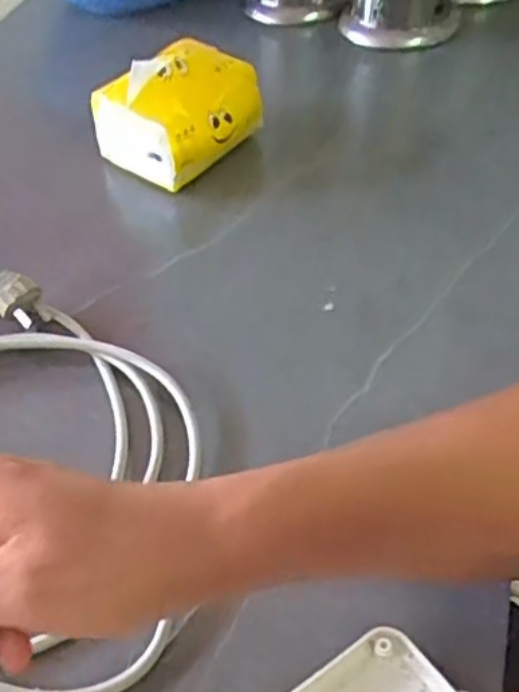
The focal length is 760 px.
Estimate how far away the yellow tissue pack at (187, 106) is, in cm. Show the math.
Edges: (107, 162), (242, 59)
Real size: about 13.9 cm
Size in pixels = sqrt((242 - 107)^2 + (162 - 59)^2) = 170 px
Depth = focal length * real size / size in pixels = 760 * 13.9 / 170 = 62.1 cm
